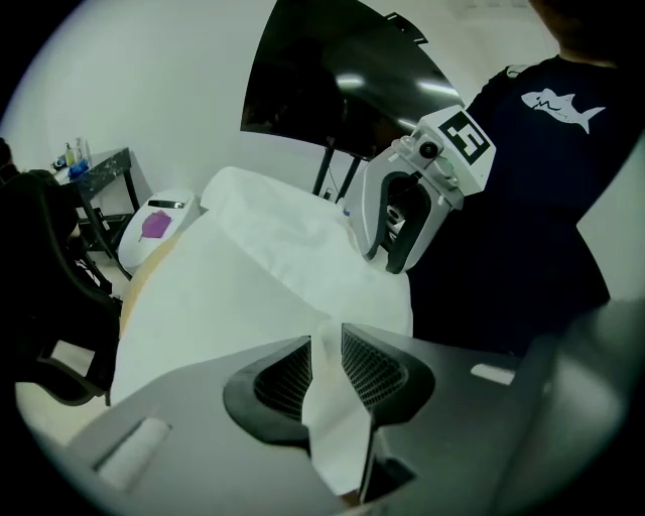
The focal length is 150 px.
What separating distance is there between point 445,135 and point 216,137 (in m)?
1.172

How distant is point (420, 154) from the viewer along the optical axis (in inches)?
4.62

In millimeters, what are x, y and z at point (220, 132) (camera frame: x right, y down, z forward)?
(-649, -754, 681)

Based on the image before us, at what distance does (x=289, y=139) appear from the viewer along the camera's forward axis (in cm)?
87.2

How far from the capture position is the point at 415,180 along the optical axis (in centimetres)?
13.3

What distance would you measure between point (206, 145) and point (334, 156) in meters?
0.895

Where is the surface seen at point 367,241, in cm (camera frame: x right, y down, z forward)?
(3.4, -1.0, 12.0)

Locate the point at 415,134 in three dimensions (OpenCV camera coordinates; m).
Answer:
(0.090, -0.118, 0.114)

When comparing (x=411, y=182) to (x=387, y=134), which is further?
(x=387, y=134)

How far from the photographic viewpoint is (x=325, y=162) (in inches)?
32.43

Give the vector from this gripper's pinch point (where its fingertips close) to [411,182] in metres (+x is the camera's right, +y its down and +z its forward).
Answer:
(0.081, -0.126, 0.026)

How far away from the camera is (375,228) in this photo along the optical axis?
0.121 meters

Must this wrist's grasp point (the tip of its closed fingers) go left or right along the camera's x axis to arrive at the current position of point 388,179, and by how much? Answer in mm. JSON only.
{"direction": "right", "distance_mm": 51}

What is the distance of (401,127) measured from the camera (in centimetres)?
60.1

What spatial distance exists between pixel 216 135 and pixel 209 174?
279 millimetres

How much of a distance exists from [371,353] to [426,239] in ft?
0.362

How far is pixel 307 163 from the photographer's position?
3.423 ft

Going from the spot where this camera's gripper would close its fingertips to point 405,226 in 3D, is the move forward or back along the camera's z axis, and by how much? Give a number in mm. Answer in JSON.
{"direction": "forward", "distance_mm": 43}

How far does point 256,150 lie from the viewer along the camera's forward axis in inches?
33.72

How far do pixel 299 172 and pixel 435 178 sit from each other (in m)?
1.136

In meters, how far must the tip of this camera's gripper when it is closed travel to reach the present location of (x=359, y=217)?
0.089

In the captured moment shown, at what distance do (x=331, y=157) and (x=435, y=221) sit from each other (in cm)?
86.0

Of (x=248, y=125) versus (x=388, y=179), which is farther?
(x=248, y=125)

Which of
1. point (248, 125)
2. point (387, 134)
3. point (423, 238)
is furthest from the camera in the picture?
point (387, 134)

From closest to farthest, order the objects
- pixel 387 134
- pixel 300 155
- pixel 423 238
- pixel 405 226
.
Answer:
pixel 423 238, pixel 405 226, pixel 387 134, pixel 300 155

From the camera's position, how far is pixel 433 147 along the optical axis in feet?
0.346

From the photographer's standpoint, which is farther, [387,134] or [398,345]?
[387,134]
